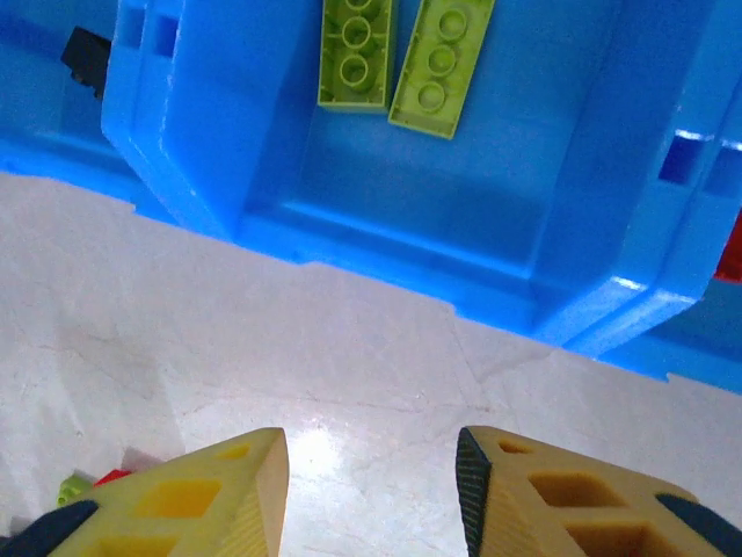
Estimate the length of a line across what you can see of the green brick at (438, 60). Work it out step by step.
True size ≈ 3.2 cm
Edges: (407, 51), (473, 70)
Apparent size = √((473 − 407)² + (70 − 51)²) = 69 px
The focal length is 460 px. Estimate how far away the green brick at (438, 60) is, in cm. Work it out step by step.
Distance from the camera = focal length × true size ÷ apparent size = 460 × 3.2 ÷ 69 = 21.3 cm
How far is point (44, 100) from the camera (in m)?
0.252
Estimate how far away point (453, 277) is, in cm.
17.9
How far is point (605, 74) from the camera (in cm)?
18.8
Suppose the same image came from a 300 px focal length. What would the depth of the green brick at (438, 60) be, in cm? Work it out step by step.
Distance from the camera = focal length × true size ÷ apparent size = 300 × 3.2 ÷ 69 = 13.9 cm
